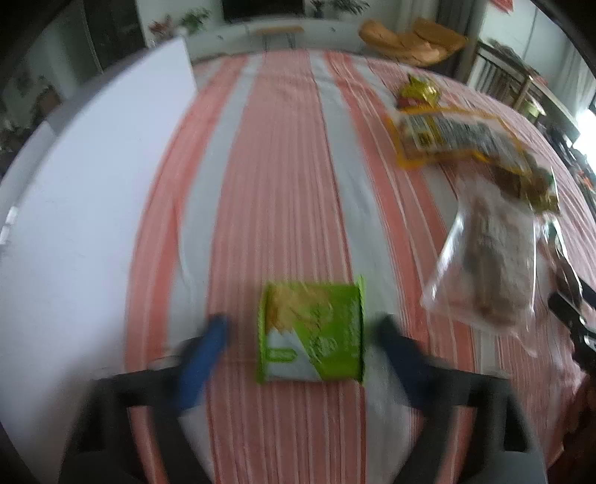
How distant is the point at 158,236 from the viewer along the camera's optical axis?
0.142m

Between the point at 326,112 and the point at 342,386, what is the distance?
0.238 metres

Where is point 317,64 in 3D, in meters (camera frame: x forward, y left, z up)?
(0.284, -0.028, 0.318)

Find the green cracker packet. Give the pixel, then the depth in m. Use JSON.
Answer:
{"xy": [312, 333], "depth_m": 0.103}

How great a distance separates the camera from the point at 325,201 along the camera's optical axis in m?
0.154

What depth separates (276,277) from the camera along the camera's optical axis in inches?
5.14

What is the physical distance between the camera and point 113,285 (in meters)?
0.110

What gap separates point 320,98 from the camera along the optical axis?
22.1 cm

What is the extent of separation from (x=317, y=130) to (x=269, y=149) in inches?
2.02

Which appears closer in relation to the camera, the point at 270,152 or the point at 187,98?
the point at 270,152

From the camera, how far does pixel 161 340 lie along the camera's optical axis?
0.369 ft

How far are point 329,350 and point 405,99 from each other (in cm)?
29.8

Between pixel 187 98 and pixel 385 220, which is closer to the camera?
pixel 385 220

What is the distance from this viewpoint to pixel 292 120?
19.8 cm

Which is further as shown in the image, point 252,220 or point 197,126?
point 197,126

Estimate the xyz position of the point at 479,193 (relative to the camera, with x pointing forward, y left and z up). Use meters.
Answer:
(0.145, -0.151, 0.052)

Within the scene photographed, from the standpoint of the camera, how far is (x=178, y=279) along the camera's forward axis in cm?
12.9

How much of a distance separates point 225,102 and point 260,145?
0.113 meters
